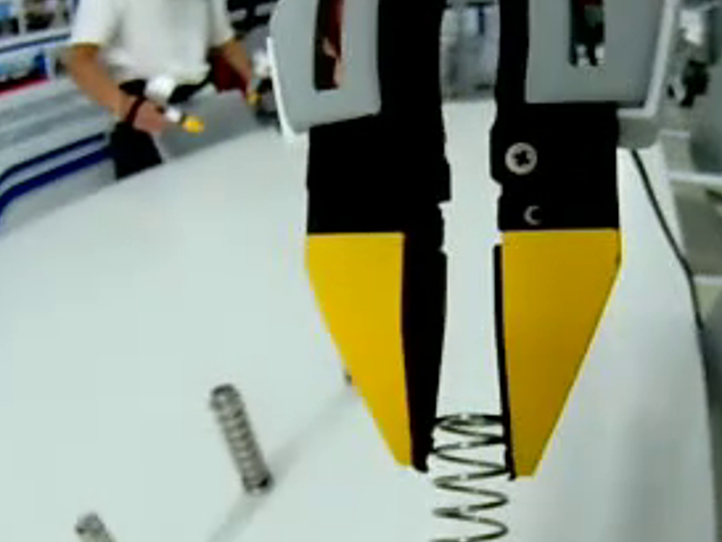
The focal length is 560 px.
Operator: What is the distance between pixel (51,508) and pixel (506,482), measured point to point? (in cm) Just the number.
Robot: 24.8
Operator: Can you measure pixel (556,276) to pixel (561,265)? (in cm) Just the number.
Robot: 0.2
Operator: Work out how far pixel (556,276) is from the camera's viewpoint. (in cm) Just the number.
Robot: 8.7
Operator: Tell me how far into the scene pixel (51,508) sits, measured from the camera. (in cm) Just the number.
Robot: 26.1
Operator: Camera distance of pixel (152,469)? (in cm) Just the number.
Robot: 28.4
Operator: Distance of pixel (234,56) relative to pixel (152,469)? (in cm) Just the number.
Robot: 162.3
